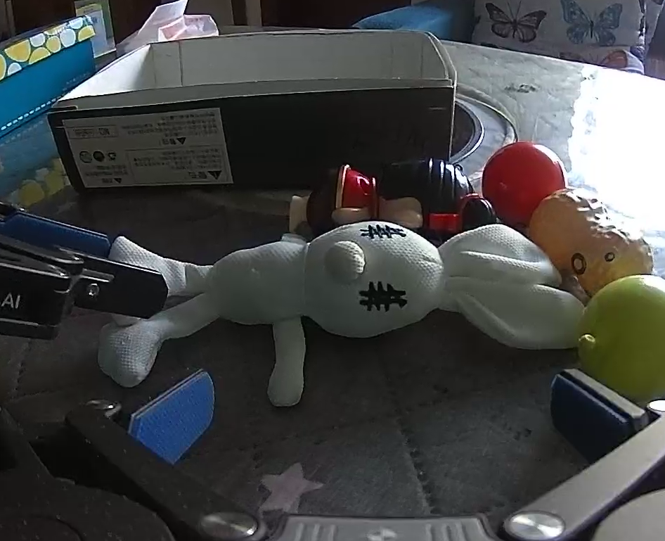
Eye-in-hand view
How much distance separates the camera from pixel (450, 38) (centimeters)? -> 155.2
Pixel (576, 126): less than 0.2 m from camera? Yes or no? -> No
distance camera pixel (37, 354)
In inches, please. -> 9.4
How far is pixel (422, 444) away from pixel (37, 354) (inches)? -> 7.6
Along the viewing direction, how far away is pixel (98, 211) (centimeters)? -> 34.6
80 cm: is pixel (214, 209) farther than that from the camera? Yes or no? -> No
